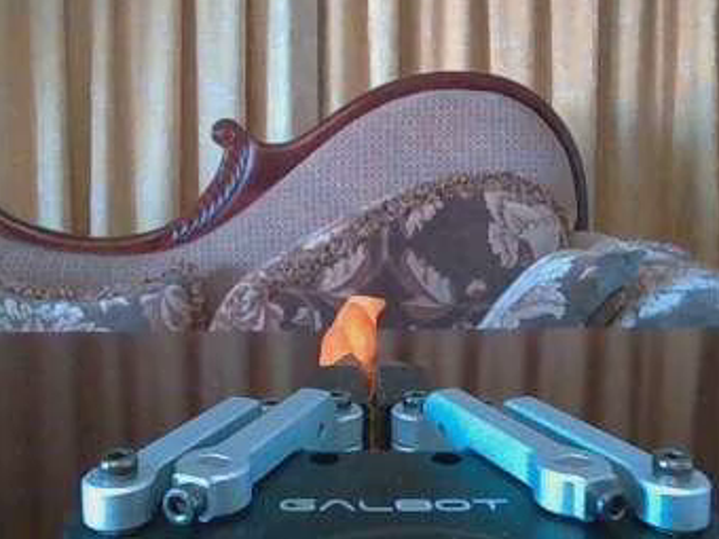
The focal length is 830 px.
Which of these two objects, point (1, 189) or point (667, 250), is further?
point (1, 189)

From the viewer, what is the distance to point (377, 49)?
7.694 ft

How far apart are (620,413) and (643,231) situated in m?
2.13

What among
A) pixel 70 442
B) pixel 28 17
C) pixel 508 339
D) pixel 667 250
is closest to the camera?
pixel 70 442

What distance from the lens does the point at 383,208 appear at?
1629 millimetres

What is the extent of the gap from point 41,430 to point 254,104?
192.4 centimetres

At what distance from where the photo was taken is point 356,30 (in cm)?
234.7

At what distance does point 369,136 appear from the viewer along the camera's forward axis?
1824 mm

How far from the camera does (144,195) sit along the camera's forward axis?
2.35 metres

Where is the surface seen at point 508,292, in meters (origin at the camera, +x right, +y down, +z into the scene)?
(0.263, 0.039, 1.491)

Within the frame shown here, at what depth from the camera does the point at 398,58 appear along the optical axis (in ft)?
7.73

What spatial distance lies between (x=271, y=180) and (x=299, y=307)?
1.270ft

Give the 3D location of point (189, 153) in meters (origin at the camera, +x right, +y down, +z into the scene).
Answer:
(-0.489, -0.336, 2.346)

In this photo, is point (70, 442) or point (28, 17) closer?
point (70, 442)

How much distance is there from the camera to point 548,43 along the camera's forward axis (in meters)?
2.40

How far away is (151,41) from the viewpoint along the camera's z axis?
2267 mm

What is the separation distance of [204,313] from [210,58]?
912mm
